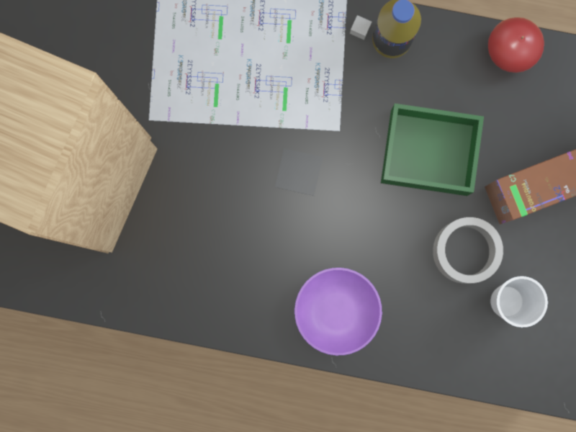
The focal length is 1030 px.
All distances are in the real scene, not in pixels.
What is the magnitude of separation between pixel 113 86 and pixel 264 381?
0.99 metres

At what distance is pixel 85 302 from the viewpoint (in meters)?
1.58

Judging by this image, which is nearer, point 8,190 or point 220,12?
point 8,190

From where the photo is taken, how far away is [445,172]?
1.59 m

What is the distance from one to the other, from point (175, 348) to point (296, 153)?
0.92 metres

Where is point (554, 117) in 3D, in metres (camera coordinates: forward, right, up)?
(1.599, 0.415, 0.154)

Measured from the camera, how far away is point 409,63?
160.6cm

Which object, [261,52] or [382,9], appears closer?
[382,9]

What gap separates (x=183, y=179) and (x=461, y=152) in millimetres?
433

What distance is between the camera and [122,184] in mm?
1451

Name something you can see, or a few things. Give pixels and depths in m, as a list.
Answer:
- cup (520, 302): 1.573 m
- bottle (396, 28): 1.476 m

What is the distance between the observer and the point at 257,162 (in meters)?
1.59

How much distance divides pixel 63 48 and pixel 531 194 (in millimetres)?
750

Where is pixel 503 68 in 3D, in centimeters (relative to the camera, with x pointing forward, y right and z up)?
(156.3, 32.8, 22.5)

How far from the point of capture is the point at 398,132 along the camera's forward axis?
1594 millimetres

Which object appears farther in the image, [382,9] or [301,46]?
[301,46]

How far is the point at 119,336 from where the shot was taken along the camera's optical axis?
7.803ft

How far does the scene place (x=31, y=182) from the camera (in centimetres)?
110.7
